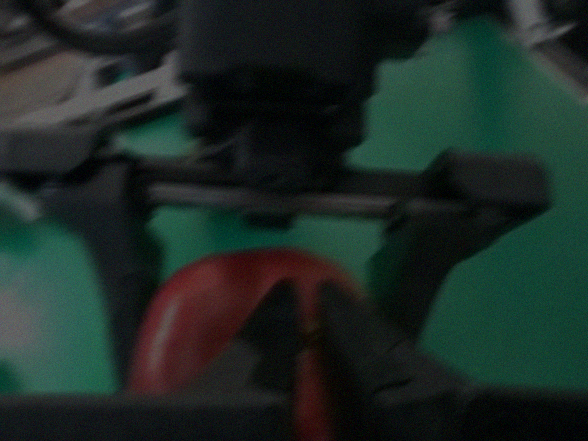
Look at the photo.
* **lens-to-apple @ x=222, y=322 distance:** 4.9 inches
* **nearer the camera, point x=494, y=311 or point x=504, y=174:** point x=504, y=174
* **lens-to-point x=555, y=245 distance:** 12.3 inches
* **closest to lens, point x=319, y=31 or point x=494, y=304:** point x=319, y=31
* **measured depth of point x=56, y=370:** 14.0 inches
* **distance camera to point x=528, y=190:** 5.7 inches
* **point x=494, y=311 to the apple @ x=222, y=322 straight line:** 8.7 inches
